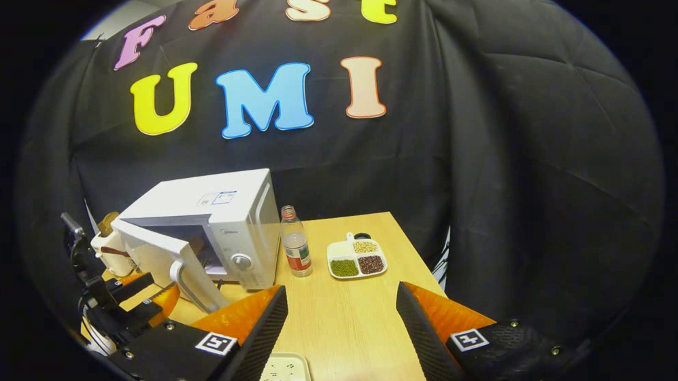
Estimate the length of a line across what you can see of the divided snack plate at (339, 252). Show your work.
Actual size ≈ 16.5 cm
Opposite edges: (327, 258), (382, 252)
Apparent size = √((382 − 327)² + (258 − 252)²) = 55 px
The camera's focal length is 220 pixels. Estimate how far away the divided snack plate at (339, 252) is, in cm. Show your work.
Depth = focal length × actual size / apparent size = 220 × 16.5 / 55 = 66.0 cm
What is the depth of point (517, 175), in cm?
52.1
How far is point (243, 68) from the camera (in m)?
0.62
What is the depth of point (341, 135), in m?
0.82
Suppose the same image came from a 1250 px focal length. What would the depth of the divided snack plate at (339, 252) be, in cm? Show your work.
Depth = focal length × actual size / apparent size = 1250 × 16.5 / 55 = 375.0 cm
